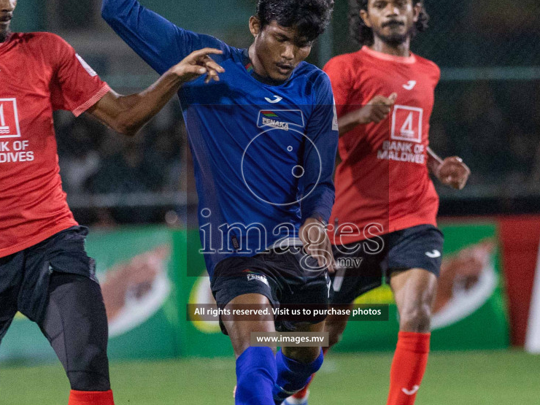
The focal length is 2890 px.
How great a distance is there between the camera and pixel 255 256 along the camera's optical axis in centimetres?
1113

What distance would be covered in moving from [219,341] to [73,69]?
17.7m

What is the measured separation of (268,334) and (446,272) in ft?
59.7

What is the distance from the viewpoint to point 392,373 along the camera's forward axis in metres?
14.0

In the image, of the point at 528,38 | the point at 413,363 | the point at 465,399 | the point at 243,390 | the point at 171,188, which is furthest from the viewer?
the point at 528,38

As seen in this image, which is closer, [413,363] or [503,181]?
[413,363]

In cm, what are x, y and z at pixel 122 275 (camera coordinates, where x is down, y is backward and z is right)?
(71, -2811, -144)

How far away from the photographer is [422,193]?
14746 millimetres

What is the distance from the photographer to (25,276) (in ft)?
34.0

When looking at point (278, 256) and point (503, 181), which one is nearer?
point (278, 256)

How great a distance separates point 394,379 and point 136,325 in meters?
14.6

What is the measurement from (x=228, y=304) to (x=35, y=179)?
35.9 inches

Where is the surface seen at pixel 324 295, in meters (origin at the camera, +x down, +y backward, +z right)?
(0.37, -11.57, 0.22)

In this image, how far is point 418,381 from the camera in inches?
551

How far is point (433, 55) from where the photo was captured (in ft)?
120

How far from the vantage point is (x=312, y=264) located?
451 inches

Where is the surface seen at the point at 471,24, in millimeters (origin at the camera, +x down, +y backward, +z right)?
(-2675, -43474, 3021)

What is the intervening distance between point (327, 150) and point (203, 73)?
1.64m

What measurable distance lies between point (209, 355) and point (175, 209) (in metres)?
1.83

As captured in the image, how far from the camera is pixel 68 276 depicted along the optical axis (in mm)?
10253

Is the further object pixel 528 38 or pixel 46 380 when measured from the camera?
pixel 528 38

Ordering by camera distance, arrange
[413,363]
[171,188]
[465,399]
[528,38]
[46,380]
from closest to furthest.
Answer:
[413,363]
[465,399]
[46,380]
[171,188]
[528,38]

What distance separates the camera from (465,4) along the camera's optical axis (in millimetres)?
36944
